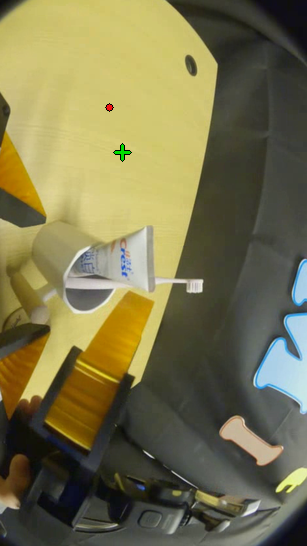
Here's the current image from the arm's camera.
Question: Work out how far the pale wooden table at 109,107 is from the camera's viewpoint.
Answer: 25.2 cm

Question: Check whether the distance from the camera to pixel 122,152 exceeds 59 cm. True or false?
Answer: false

